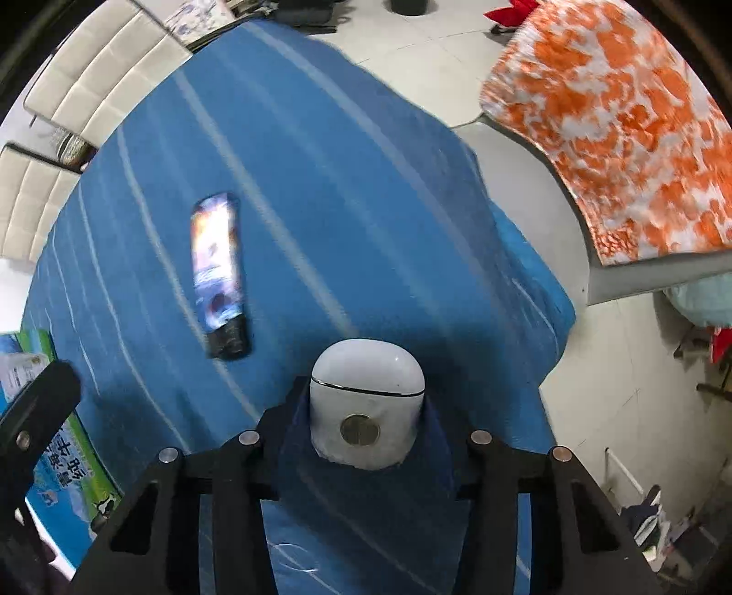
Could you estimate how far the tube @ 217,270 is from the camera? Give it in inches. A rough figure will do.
It's about 5 in away.
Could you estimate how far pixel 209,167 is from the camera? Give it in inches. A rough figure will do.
It's about 5 in away.
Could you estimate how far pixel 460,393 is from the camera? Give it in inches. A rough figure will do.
It's about 5 in away.
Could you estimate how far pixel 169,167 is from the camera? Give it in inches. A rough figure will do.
It's about 5 in away.
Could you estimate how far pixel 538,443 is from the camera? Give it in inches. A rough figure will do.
It's about 5 in away.
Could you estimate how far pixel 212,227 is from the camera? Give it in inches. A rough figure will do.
It's about 5 in away.
